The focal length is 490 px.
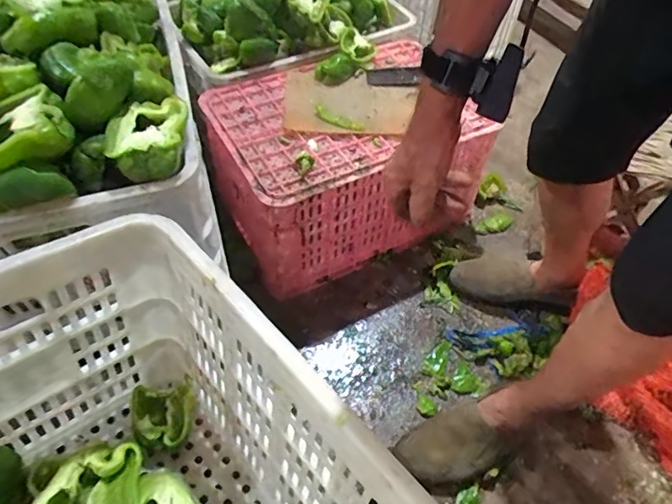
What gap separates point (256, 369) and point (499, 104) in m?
0.34

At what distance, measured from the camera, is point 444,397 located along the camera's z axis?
2.888 ft

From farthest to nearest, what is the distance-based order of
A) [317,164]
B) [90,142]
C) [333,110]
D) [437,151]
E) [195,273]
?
[333,110] > [317,164] > [90,142] > [437,151] > [195,273]

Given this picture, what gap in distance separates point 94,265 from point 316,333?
56.1 cm

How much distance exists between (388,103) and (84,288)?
672 mm

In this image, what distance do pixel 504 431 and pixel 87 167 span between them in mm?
729

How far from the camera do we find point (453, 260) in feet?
3.35

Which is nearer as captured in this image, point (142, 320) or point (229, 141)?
point (142, 320)

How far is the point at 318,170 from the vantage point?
83.3cm

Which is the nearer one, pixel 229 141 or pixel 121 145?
pixel 121 145

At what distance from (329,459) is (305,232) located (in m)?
0.53

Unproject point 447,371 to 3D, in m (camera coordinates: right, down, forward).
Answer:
(0.201, 0.217, 0.896)

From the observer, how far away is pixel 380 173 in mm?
871

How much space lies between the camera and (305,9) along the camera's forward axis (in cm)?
100.1

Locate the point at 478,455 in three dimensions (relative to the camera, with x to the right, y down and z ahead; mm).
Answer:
(228, 326, 792)

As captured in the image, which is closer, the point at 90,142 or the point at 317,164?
the point at 90,142

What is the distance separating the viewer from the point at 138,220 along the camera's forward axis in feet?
1.57

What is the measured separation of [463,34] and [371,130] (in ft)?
1.59

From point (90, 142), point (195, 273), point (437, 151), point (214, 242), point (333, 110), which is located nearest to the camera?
point (195, 273)

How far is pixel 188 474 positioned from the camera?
574mm

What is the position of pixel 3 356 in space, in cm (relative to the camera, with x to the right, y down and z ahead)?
(-31.8, 10.0, 47.4)

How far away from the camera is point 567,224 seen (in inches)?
32.48

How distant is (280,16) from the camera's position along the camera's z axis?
1.01 metres
